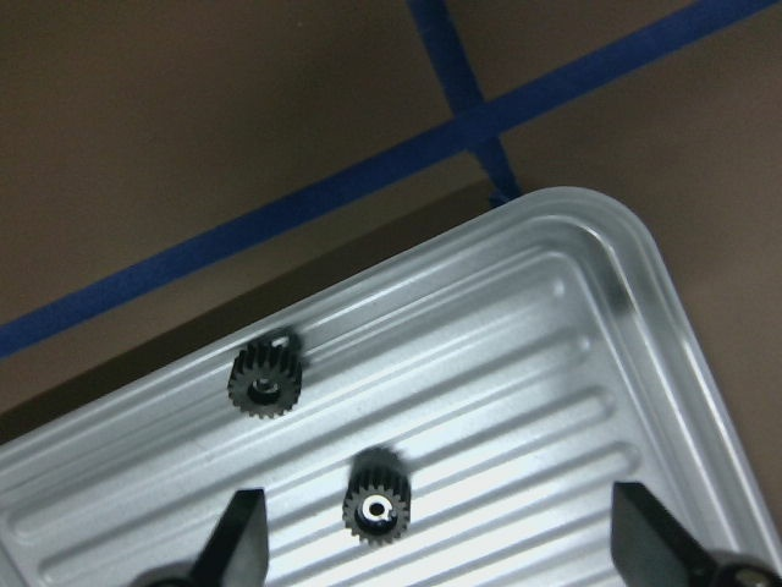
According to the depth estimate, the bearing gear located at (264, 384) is 17.7 cm from the camera.
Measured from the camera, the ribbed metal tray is 18.2 cm away.
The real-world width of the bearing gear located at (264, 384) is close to 2.1 cm.
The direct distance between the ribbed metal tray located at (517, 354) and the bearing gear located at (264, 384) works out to 8.0 cm.
